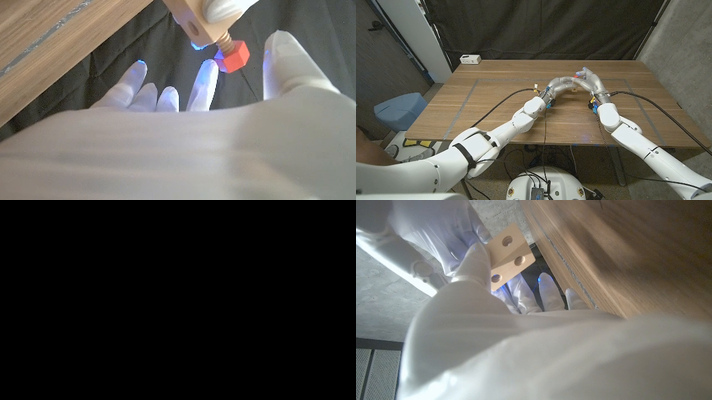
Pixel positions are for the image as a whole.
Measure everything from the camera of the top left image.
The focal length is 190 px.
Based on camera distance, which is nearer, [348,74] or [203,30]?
[203,30]

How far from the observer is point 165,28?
1.850ft

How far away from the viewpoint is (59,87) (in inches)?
21.28

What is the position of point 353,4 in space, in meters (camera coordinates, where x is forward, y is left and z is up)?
(0.656, -0.618, 0.312)

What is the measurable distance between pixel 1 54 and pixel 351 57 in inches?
39.02

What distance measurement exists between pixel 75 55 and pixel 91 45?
48mm

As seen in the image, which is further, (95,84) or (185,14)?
(95,84)

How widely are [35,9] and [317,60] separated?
0.808m

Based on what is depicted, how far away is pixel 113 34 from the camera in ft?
1.767

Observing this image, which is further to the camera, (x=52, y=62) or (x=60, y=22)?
(x=52, y=62)

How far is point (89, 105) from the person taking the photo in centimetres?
56.7

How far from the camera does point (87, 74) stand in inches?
21.69

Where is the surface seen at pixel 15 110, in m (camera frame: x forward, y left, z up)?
(0.490, 0.426, -0.024)

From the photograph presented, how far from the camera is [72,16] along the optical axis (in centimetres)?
30.1

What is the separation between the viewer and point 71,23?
0.316 meters

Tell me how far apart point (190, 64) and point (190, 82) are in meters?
0.053

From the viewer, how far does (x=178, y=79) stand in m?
0.597
